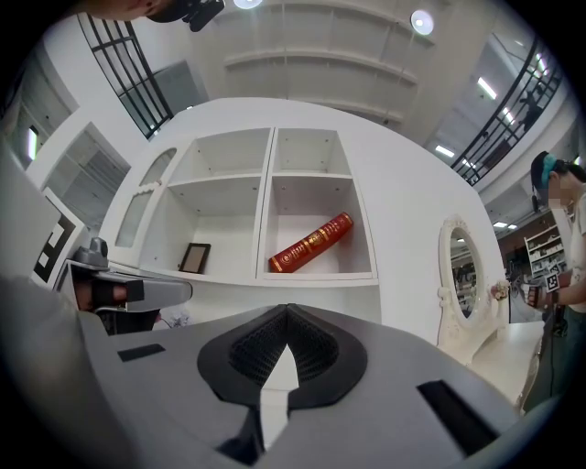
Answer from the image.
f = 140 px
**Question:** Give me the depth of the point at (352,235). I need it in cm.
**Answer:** 40.0 centimetres

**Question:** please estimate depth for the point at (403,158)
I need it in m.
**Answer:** 0.804 metres

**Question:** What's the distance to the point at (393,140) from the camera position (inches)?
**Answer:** 35.7 inches

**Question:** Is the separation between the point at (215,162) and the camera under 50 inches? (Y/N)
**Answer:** Y

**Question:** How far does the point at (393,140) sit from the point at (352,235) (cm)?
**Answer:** 119.2 centimetres

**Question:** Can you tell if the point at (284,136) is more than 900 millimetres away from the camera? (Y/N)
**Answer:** N

